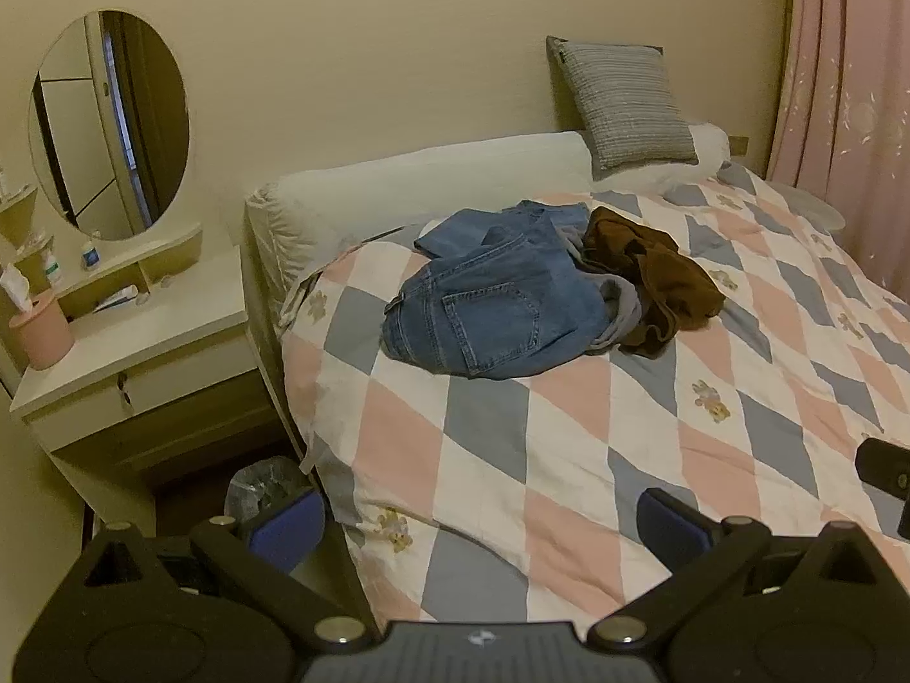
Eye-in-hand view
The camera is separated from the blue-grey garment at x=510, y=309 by 699 mm.
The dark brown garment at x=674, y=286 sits 736 mm from the camera.
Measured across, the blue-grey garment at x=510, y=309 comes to 196 mm.
